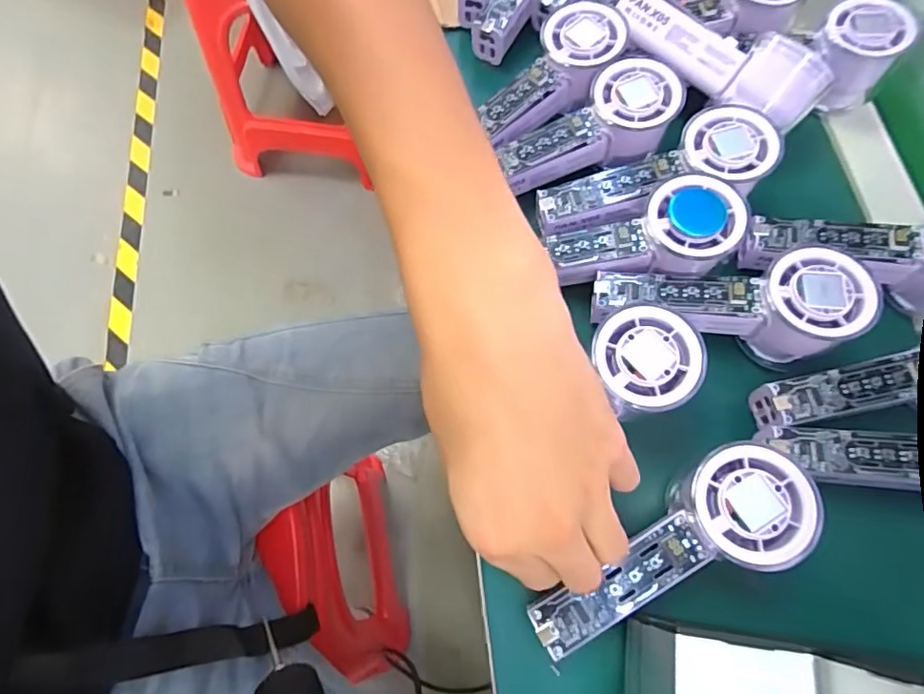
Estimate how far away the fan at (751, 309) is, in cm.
32.6
